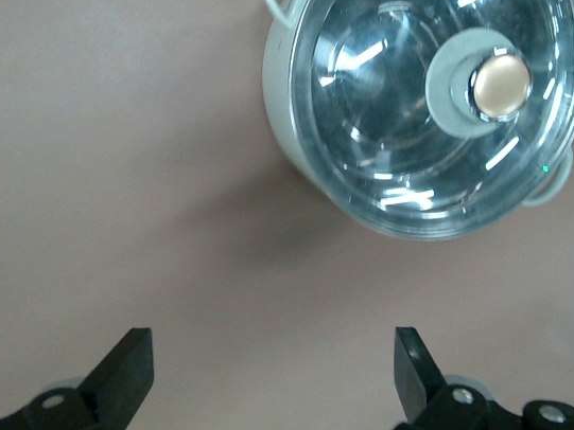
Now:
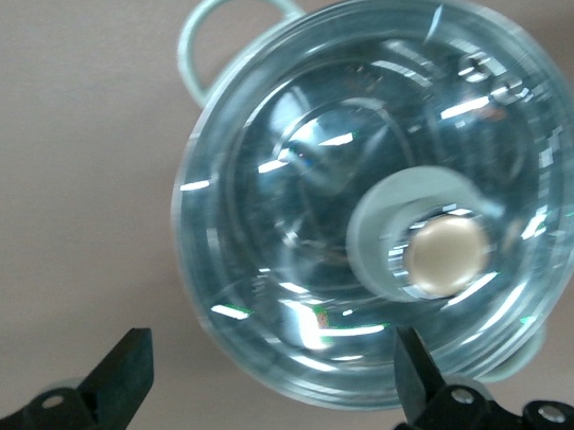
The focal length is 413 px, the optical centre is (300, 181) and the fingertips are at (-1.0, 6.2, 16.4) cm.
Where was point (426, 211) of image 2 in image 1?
[480, 59]
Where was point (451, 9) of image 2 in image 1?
out of view
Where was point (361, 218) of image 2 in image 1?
[429, 81]
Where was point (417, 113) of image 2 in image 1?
[437, 5]
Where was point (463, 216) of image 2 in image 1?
[509, 54]
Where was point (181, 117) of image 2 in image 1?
[240, 57]
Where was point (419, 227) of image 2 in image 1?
[478, 71]
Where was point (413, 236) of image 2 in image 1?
[475, 79]
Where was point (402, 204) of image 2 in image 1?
[460, 61]
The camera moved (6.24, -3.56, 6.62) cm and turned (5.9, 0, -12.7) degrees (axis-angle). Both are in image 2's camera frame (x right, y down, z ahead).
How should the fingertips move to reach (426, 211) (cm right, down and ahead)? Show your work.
In image 1: (480, 59)
Lens distortion: small
Corrected for the turn = (480, 59) rotated by (-5.9, 0, 12.7) degrees = (494, 145)
Disparity in x = 494 - 426 = 68 px
Pixels from centre = 494 - 300 = 194 px
Depth = (focal length × move right - pixels from centre × move ahead) / disparity = (413 × 6.24 - 194 × 6.62) / 68 = (2577.12 - 1284.28) / 68 = 1292.84 / 68 = 19.0 cm
Right of the camera = (x - centre x) × depth / focal length = (426 - 300) × 19.0 / 413 = 5.8 cm
Down from the camera = (y - centre y) × depth / focal length = (211 - 181) × 19.0 / 413 = 1.4 cm
From the fingertips = (right, down, depth) - fingertips = (5.8, 1.4, 19.0) - (-1.0, 6.2, 16.4) = (6.8, -4.8, 2.6) cm
Between the fingers? no
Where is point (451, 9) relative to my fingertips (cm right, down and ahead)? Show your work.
In image 1: out of view, so can't triangulate
Depth ≈ 21.0 cm
Right of the camera ≈ 7.8 cm
Down from the camera ≈ -8.9 cm
From the fingertips = (right, down, depth) - fingertips = (7.8, -8.9, 21.0) - (-1.0, 6.2, 16.4) = (8.8, -15.1, 4.6) cm
Between the fingers? no
